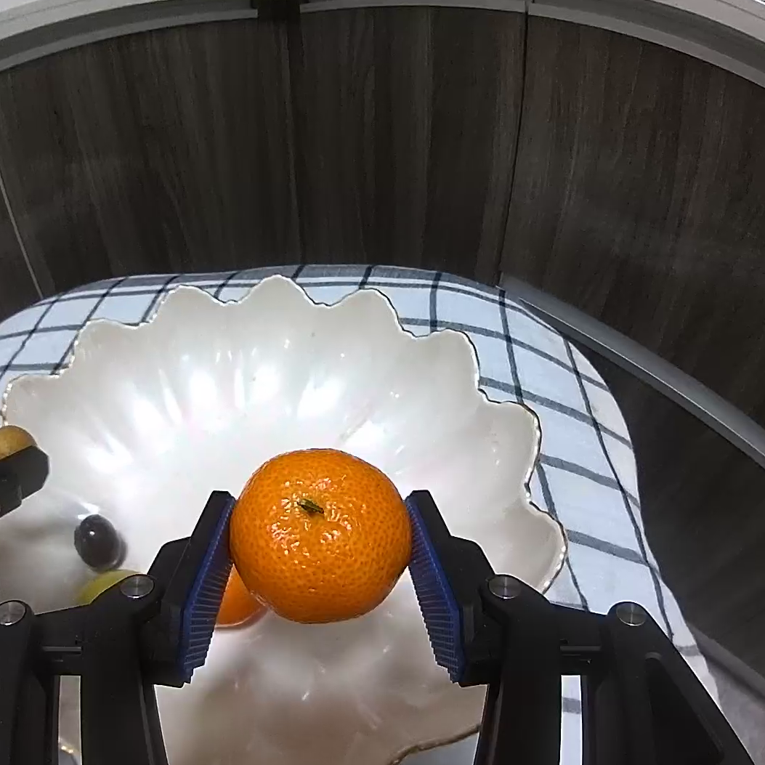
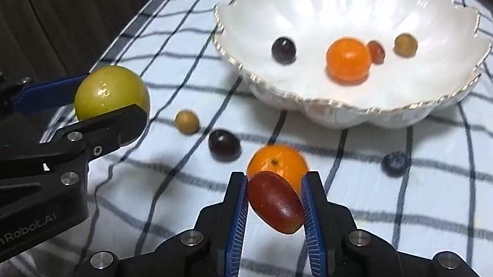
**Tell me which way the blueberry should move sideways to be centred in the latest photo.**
left

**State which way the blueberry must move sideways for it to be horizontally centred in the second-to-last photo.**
right

